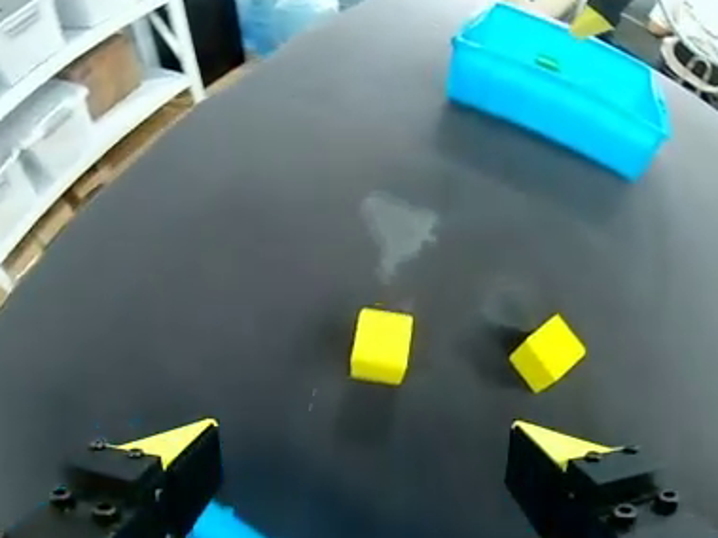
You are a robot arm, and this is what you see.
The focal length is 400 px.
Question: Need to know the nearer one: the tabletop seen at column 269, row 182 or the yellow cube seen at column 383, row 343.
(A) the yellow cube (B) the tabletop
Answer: A

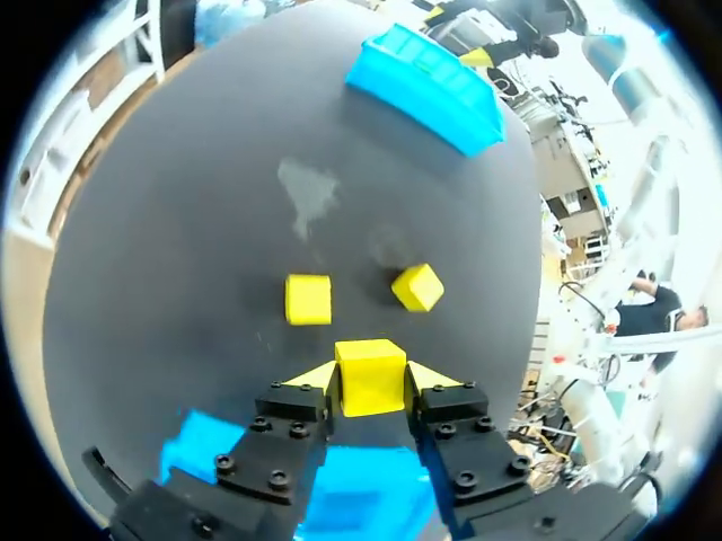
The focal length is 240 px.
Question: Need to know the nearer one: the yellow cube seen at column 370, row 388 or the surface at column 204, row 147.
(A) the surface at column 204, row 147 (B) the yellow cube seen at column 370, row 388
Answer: B

